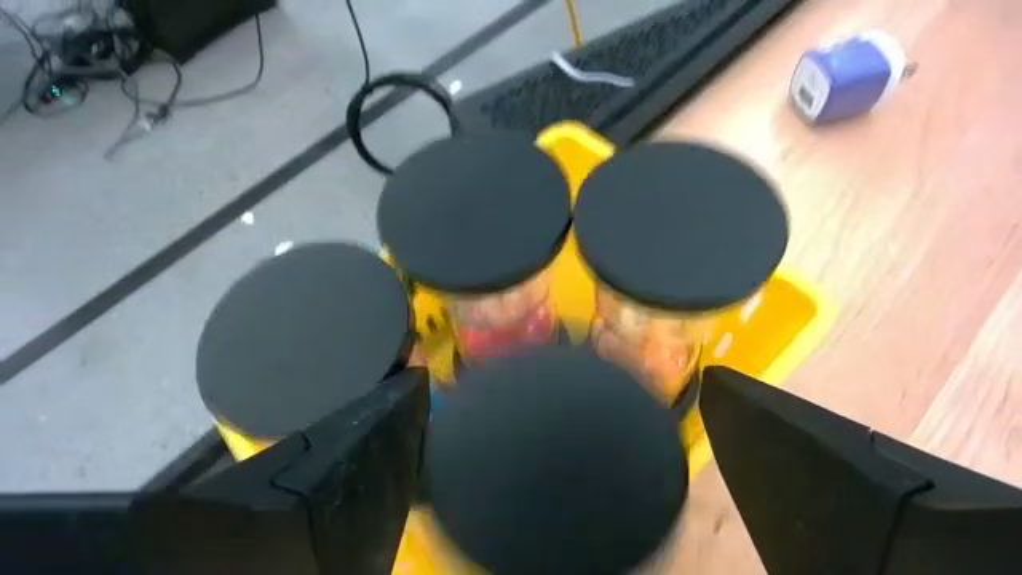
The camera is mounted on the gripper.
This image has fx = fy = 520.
Question: Which way must the yellow tray at (772, 329) move to reach the top cap at (473, 213), left or right?
Answer: left

Question: The top cap at (473, 213) stays put; if you carried the black round cap at (679, 210) there, would you move it right or left across the image?
Answer: left

Question: On screen, is the yellow tray at (772, 329) positioned down or up compared with the black round cap at (679, 210)?
Answer: down

Question: Is the black round cap at (679, 210) too wide to go between the gripper's fingers at their full opening of 1 inch?
Answer: Yes.

Question: Does the top cap at (473, 213) have a width larger than 4 inches?
Answer: No.

Question: Which direction on screen, down or up, brings the yellow tray at (772, 329) to the top cap at (473, 213)?
Answer: up

